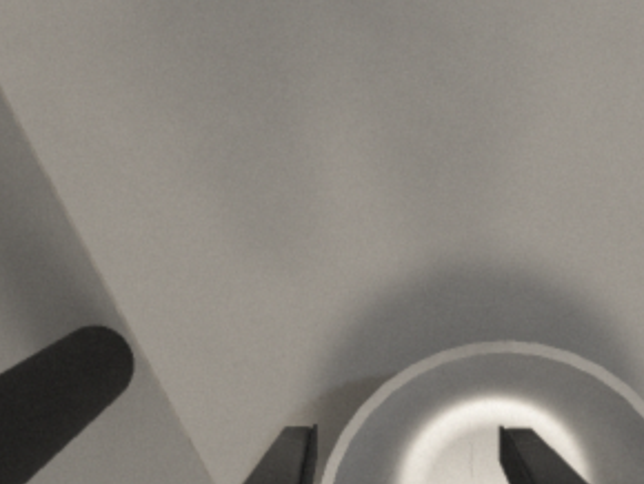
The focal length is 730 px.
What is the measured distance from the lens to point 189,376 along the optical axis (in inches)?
8.80

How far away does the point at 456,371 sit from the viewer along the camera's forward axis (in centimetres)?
20.4

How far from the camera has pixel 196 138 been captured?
215mm

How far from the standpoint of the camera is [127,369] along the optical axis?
0.839 metres

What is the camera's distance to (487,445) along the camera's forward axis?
21.5 cm

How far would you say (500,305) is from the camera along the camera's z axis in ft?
0.702

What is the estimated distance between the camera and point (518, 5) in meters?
0.203

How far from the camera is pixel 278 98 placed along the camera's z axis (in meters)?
0.212
